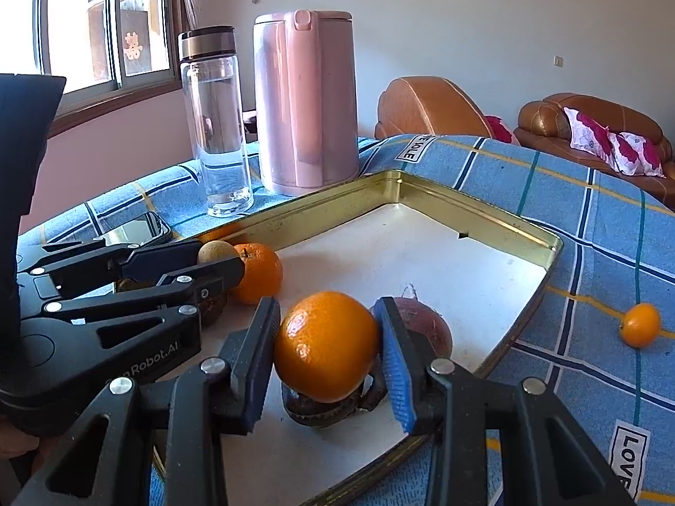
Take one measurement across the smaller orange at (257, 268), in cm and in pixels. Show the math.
Physical size ≈ 4.3 cm
Endpoints: (255, 304), (260, 243)
Size in the image = sqrt((260 - 255)^2 + (304 - 243)^2) = 61 px
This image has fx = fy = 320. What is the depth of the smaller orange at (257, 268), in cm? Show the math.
Depth = focal length * physical size / size in the image = 320 * 4.3 / 61 = 22.6 cm
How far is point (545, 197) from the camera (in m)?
0.29
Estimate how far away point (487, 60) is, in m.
2.00
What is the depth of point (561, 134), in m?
1.76
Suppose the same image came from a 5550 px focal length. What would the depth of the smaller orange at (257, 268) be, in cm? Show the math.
Depth = focal length * physical size / size in the image = 5550 * 4.3 / 61 = 391.2 cm
